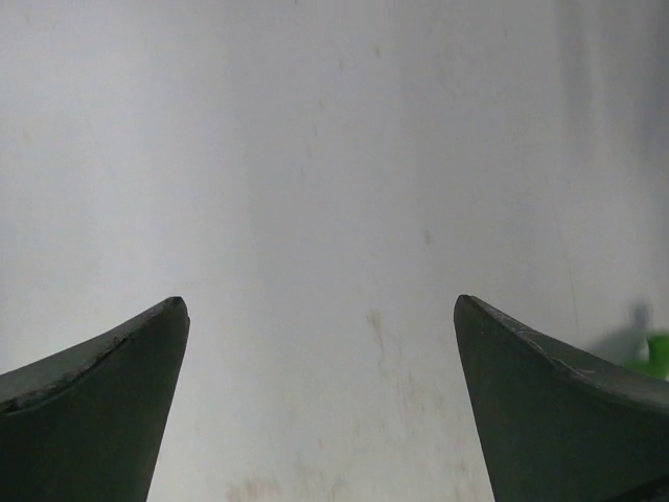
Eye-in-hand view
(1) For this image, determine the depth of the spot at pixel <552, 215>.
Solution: Estimated at 35.4 centimeters.
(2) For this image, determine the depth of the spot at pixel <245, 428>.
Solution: Estimated at 30.1 centimeters.
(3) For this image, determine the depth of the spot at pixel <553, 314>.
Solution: Estimated at 35.8 centimeters.
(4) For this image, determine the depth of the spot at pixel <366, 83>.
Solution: Estimated at 31.1 centimeters.
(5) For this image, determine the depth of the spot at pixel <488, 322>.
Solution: Estimated at 12.0 centimeters.
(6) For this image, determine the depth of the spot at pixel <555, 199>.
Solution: Estimated at 35.4 centimeters.
